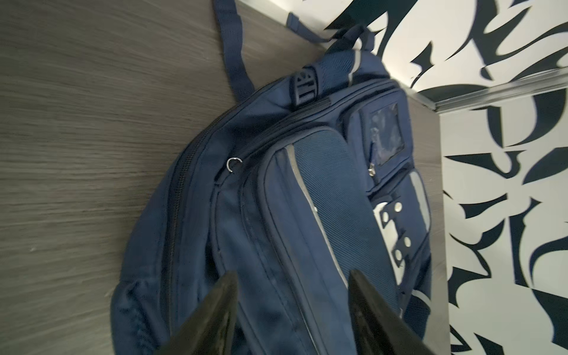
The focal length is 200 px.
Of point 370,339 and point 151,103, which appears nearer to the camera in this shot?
point 370,339

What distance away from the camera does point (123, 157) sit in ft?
0.53

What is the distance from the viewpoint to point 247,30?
238mm

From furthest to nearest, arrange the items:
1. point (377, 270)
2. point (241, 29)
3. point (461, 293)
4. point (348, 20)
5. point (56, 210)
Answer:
point (461, 293)
point (348, 20)
point (377, 270)
point (241, 29)
point (56, 210)

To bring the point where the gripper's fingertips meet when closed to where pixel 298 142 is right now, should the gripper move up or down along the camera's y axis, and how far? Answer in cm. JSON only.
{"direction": "up", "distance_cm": 7.6}

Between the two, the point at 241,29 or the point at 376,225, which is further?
the point at 376,225

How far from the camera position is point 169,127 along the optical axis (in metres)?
0.18

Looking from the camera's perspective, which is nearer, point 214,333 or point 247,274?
point 214,333

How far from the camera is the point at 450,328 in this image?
62.5 centimetres

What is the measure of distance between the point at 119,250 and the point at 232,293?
0.456 feet

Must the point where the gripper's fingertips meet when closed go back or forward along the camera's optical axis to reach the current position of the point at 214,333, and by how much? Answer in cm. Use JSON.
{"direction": "back", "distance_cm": 3.3}

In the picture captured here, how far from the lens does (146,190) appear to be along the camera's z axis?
0.17 m

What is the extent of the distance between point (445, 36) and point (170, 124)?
18.57 inches

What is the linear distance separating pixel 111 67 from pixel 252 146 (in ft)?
0.41

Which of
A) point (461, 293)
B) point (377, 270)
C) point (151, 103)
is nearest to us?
point (151, 103)

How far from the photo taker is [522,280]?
511 mm

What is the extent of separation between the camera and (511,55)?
41.7 cm

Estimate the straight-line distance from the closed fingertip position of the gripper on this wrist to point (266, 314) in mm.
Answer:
83

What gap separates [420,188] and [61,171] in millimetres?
463

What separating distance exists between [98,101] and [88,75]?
1.8 cm

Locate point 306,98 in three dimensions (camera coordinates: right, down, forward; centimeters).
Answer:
(1.8, -7.3, 21.8)

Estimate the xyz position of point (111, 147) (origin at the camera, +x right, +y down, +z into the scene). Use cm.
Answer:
(-14.3, -1.7, 15.8)

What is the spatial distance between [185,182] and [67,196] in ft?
0.28

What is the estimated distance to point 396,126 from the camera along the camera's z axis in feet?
1.07

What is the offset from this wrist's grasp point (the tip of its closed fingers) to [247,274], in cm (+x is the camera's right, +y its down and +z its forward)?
(-3.2, 2.5, 5.9)

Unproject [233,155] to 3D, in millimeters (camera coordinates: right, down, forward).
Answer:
(-48, -12, 170)

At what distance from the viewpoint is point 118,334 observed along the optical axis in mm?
125
